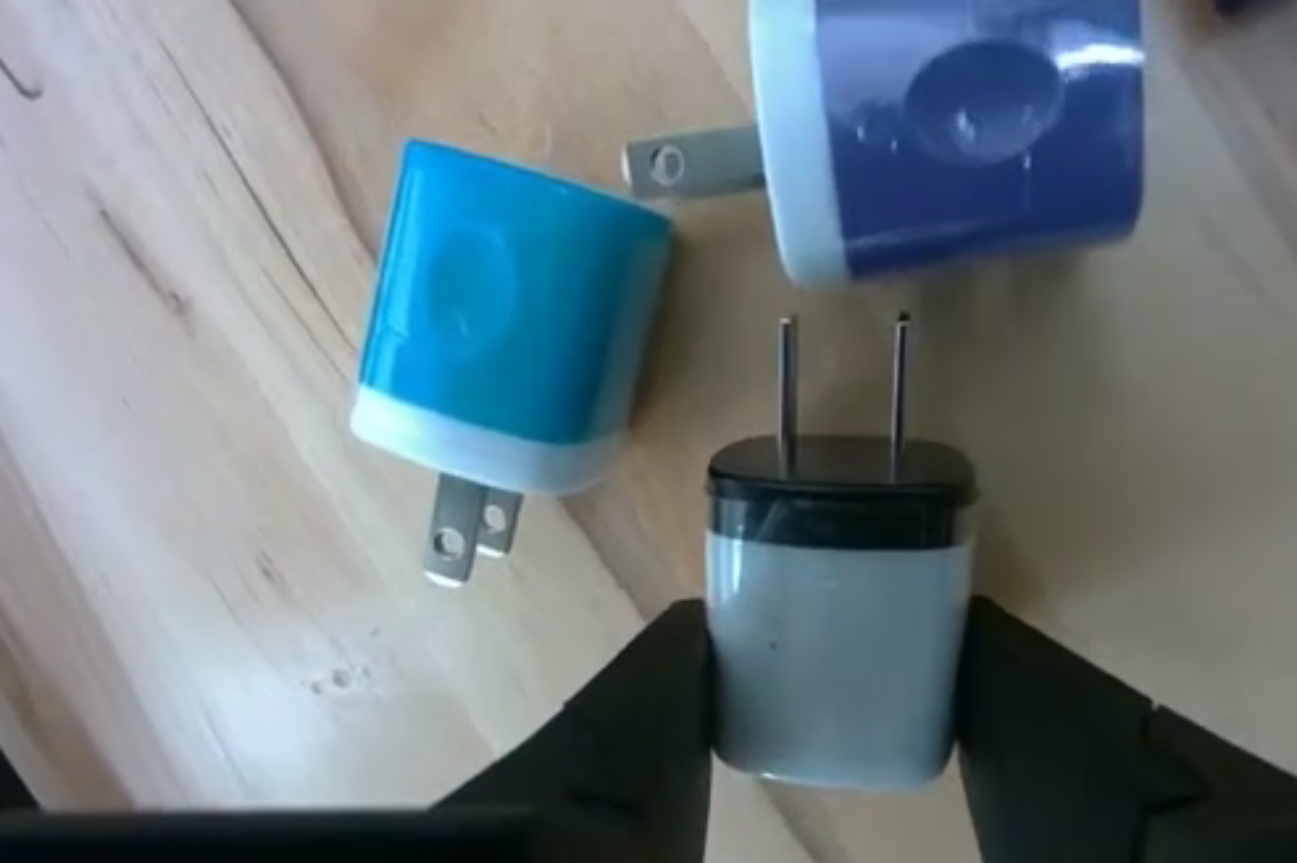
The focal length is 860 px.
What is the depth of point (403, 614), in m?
0.13
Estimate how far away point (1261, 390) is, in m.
0.10
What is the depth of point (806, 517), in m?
0.08
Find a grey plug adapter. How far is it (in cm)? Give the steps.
Location: (843, 524)
Opposite edges: (709, 555), (972, 555)
Apparent size = 972 - 709 = 263 px
Actual size ~ 2.7 cm
Depth = focal length * actual size / apparent size = 860 * 2.7 / 263 = 8.8 cm
